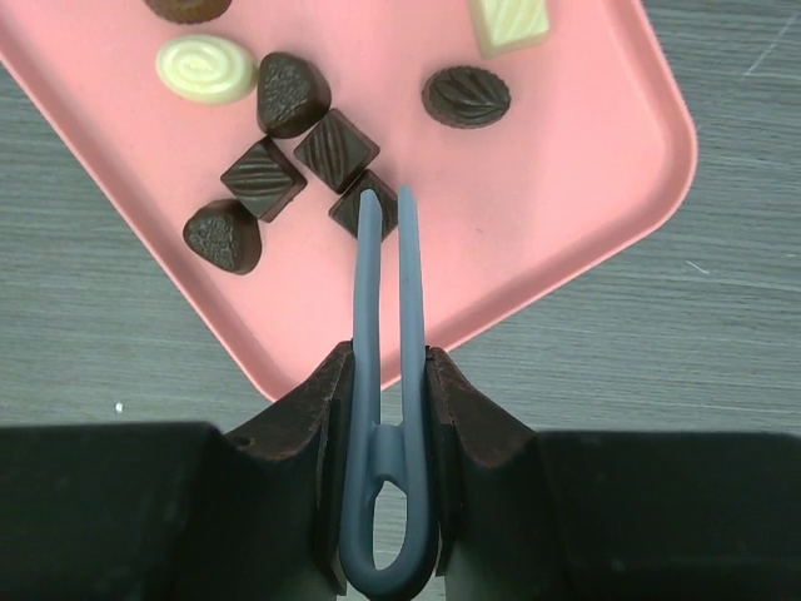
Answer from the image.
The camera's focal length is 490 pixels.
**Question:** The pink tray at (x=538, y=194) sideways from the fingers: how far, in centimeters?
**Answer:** 6.2 right

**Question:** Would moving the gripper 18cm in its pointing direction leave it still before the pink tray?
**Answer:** no

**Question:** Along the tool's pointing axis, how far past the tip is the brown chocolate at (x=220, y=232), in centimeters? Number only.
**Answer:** 6.9

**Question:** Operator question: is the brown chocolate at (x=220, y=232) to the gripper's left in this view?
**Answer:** yes

